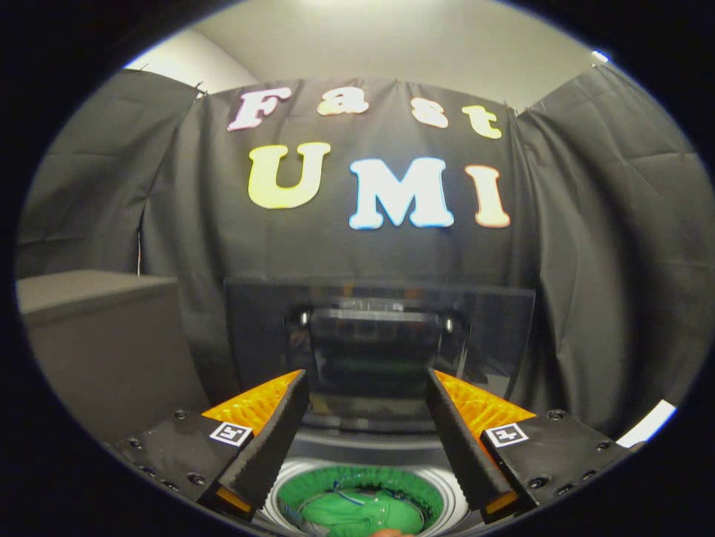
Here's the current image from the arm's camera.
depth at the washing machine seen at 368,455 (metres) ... 0.217
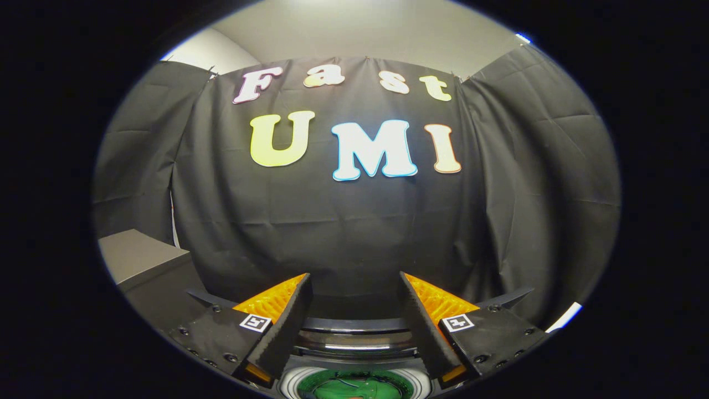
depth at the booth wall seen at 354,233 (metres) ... 0.722
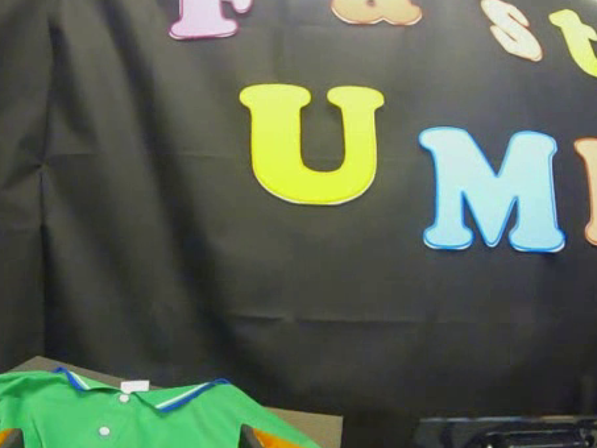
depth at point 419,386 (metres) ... 0.919
